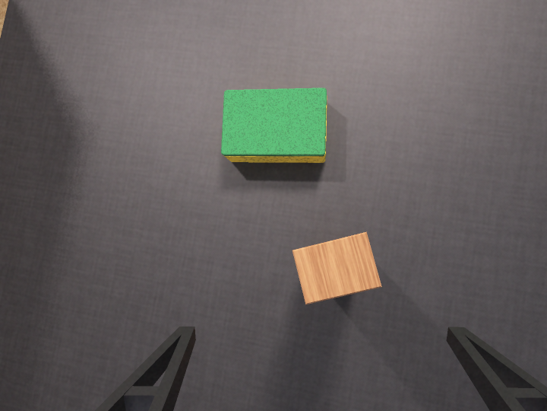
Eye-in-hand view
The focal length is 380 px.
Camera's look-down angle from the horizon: 80 deg
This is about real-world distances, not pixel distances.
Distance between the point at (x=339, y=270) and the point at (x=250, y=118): 22 cm
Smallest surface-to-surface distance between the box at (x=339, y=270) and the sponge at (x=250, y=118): 8 cm
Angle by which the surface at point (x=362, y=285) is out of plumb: 89 deg
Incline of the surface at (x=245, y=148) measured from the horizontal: 0 deg
